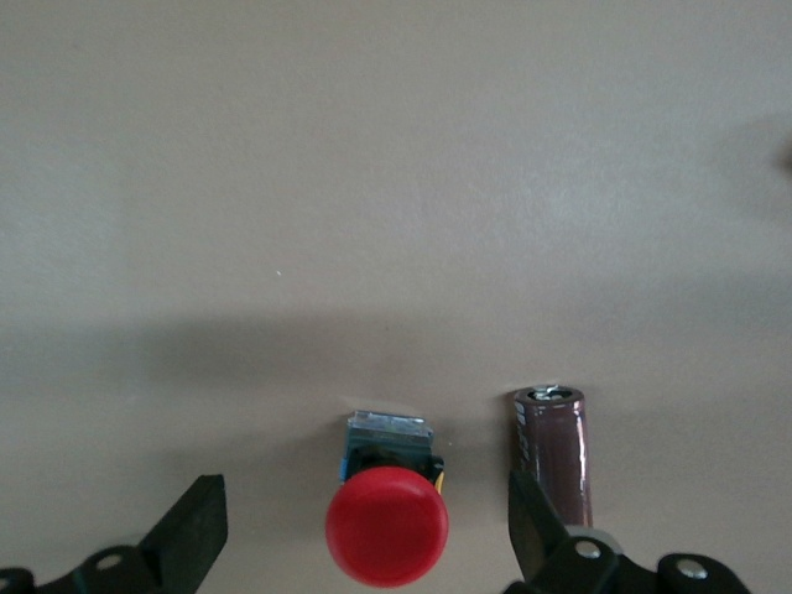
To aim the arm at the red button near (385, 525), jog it 0.2 inches to the right and 0.3 inches down.
